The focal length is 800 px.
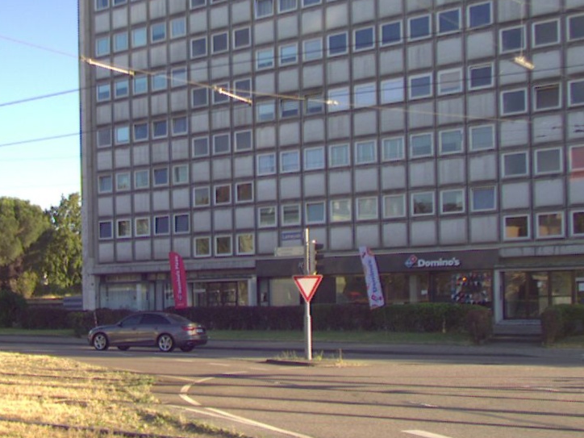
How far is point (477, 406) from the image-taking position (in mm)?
12860

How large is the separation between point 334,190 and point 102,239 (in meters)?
16.0

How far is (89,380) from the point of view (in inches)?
698

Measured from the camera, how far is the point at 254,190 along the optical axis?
46.6 meters

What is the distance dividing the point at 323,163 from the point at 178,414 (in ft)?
112

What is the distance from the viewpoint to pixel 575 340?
3101 cm

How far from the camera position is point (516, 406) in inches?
516

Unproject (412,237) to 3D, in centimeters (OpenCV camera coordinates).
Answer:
(596, 96, 4280)

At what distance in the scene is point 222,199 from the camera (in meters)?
51.1

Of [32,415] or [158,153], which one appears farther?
[158,153]

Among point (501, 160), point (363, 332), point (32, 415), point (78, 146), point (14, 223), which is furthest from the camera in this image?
point (14, 223)

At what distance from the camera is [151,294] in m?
50.6

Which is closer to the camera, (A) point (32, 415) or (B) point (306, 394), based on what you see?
(A) point (32, 415)

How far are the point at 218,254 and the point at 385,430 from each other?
134 ft

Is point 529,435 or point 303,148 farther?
point 303,148

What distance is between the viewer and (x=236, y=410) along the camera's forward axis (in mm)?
12310

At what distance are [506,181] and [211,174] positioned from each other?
645 inches

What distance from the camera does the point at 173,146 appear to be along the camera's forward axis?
49.4m

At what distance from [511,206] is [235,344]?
1561 cm

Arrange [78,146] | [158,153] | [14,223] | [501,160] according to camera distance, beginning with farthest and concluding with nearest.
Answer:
[14,223], [78,146], [158,153], [501,160]

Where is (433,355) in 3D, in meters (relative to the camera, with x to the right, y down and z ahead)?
(4.71, 4.55, 28.32)

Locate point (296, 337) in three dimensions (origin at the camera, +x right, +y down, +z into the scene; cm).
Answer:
(16, 501, 3538)

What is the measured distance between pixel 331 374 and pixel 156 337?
10.6m
